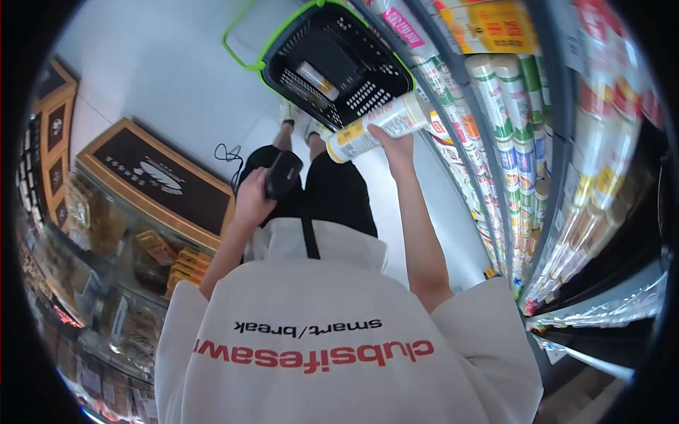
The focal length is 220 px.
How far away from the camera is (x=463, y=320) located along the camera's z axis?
23.9 cm

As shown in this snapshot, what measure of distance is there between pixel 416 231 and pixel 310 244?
212mm

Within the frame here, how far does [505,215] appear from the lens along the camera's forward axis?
34.65 inches

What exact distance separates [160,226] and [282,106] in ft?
2.716

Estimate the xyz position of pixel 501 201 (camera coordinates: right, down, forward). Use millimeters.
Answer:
(723, -27, 815)

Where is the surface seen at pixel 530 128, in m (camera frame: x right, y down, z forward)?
(0.486, -0.206, 0.384)

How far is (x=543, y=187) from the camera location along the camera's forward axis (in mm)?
530

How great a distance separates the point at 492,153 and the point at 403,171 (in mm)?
429

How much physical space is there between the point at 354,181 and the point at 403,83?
455mm

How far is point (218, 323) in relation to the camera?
181mm

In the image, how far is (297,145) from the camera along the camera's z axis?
1.048 m

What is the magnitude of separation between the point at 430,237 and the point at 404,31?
1.827 ft

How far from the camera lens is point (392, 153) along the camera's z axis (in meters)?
0.409

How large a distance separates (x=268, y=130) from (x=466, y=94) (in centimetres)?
92.2

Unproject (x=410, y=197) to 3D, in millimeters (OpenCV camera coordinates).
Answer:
(126, -19, 409)

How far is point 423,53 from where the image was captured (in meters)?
0.494

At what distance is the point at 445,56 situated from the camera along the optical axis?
377 mm

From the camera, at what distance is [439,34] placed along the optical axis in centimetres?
33.0
